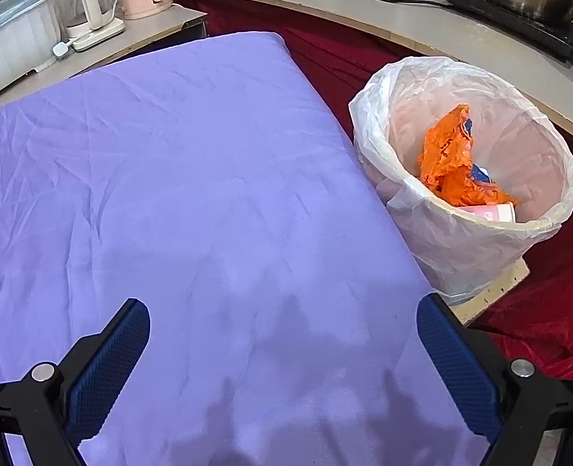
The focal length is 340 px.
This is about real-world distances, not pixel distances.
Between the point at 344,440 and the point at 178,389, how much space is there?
0.112m

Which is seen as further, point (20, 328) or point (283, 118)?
point (283, 118)

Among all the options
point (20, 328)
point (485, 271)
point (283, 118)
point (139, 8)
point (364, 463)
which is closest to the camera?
point (364, 463)

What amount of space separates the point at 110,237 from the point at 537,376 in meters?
0.307

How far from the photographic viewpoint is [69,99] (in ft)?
1.388

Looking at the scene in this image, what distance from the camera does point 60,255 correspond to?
264 millimetres

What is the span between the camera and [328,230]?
0.278 metres

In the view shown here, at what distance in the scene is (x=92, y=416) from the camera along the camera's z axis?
6.8 cm

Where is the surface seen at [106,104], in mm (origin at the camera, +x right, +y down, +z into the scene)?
(-250, -172, 403)

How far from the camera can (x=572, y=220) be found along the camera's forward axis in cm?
44.2

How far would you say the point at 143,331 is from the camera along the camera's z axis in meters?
0.106

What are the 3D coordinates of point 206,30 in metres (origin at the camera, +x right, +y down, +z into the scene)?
(-0.192, -0.480, 0.700)

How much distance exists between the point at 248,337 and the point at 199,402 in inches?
2.25

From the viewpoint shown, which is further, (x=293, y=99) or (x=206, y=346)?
(x=293, y=99)

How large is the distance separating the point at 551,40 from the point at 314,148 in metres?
0.484

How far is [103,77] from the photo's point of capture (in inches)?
17.82

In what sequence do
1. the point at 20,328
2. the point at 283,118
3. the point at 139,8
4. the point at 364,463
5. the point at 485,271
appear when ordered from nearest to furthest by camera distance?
1. the point at 364,463
2. the point at 20,328
3. the point at 485,271
4. the point at 283,118
5. the point at 139,8

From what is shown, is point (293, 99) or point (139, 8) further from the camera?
point (139, 8)

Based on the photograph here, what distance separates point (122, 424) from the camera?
188 mm

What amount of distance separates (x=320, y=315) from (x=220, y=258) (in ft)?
0.292

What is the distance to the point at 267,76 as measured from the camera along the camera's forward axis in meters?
0.420

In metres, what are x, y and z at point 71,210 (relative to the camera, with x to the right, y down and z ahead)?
(-0.216, -0.018, 0.295)

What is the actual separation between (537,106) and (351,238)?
1.037 ft
